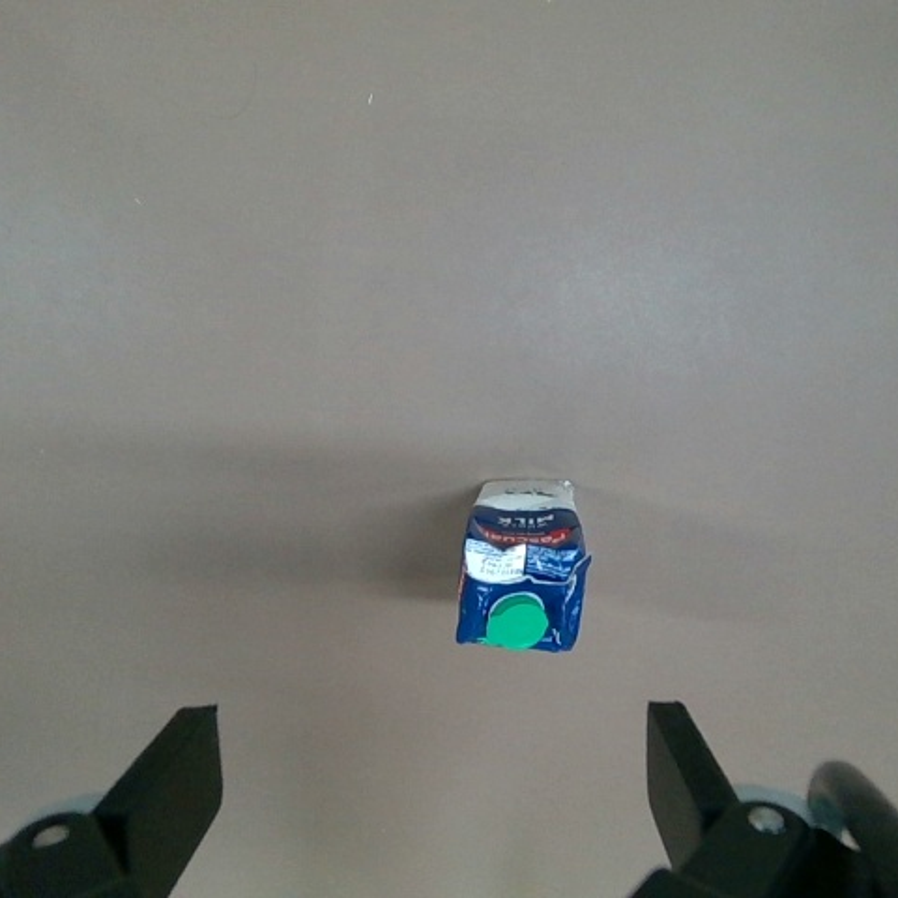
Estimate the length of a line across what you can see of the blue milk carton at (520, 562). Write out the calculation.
Real size ≈ 7.0 cm
Edge pixels: (465, 556), (585, 570)
Apparent size = √((585 - 465)² + (570 - 556)²) = 121 px
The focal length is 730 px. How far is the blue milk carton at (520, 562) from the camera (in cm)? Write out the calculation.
Distance from the camera = focal length · real size / apparent size = 730 · 7.0 / 121 = 42.2 cm
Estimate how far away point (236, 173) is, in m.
0.570
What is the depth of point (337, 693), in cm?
62.1
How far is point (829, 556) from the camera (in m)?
0.591
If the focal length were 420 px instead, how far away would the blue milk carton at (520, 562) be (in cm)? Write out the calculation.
Distance from the camera = focal length · real size / apparent size = 420 · 7.0 / 121 = 24.3 cm
